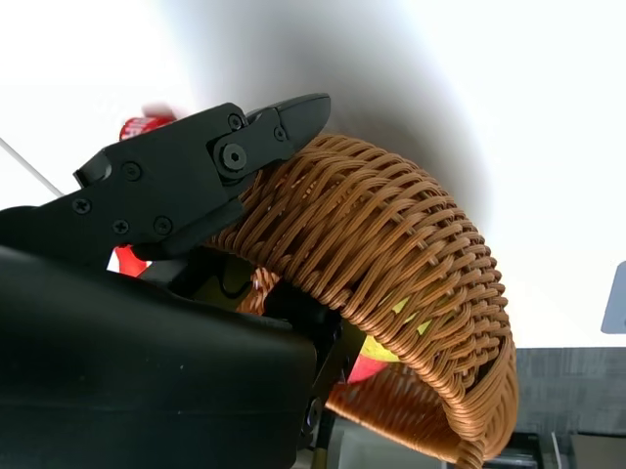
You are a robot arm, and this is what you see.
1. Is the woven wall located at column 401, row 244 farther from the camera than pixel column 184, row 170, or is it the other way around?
the woven wall located at column 401, row 244
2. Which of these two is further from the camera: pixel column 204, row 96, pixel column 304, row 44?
pixel column 204, row 96
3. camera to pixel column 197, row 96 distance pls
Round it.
roughly 8 in
